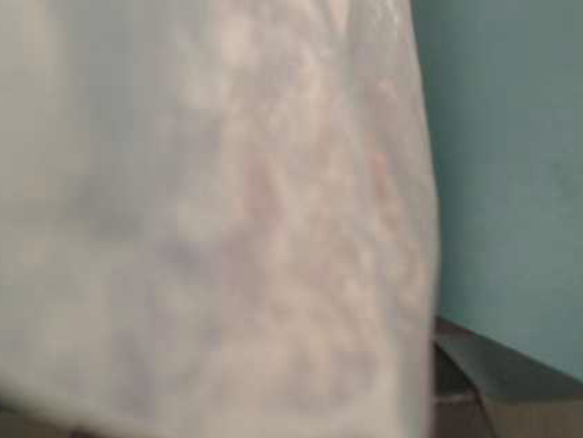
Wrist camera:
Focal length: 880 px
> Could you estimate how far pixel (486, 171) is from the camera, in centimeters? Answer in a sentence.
The depth of pixel (486, 171) is 21.3 cm.
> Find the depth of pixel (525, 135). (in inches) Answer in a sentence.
Seen from the camera, pixel (525, 135) lies at a depth of 8.6 in.
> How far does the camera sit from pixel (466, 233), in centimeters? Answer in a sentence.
The range from the camera to pixel (466, 233) is 20.6 cm.
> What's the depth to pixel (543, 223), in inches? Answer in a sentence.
Pixel (543, 223) appears at a camera distance of 8.2 in.
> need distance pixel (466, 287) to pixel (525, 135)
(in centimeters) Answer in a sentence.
Going straight from pixel (466, 287) to pixel (525, 135) covers 4.4 cm.
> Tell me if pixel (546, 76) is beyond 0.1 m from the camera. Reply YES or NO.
YES.
